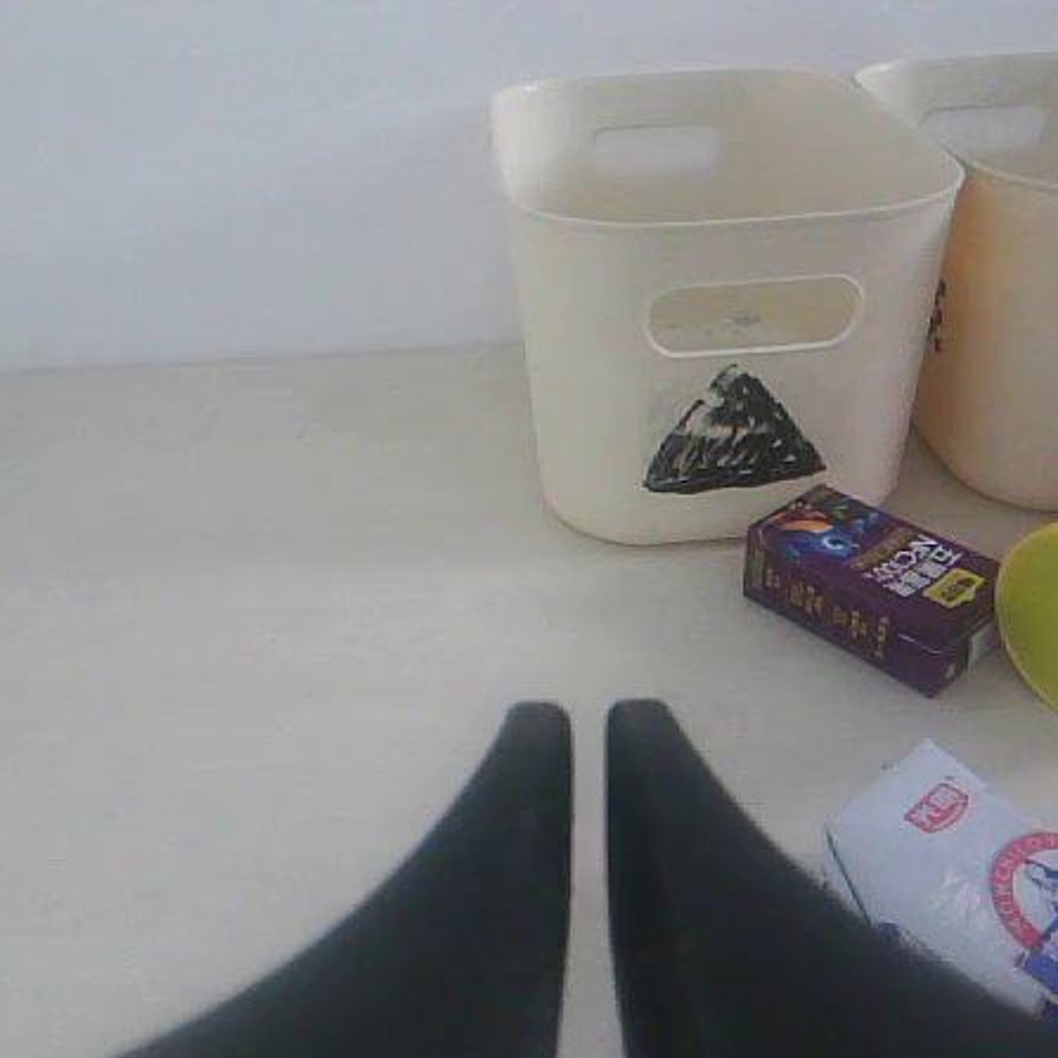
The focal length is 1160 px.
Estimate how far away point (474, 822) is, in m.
0.09
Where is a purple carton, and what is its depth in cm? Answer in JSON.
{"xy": [888, 590], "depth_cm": 39.9}
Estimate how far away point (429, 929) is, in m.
0.07
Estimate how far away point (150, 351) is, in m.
0.66
